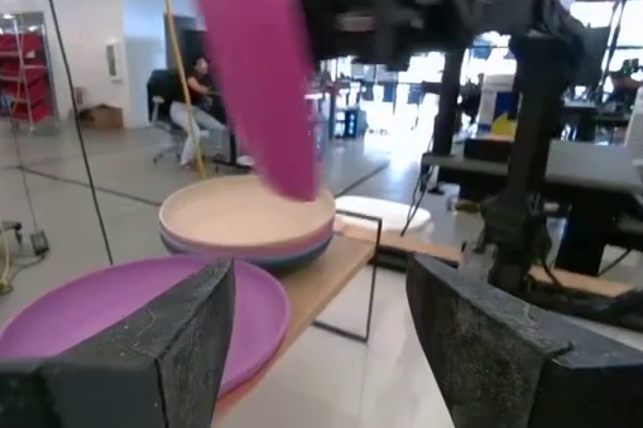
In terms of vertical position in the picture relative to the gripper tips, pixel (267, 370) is further down.
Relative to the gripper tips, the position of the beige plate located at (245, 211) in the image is higher.
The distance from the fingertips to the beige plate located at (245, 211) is 15.9 inches.
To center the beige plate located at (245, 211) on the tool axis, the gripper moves 2.6 inches left and 4.9 inches down.
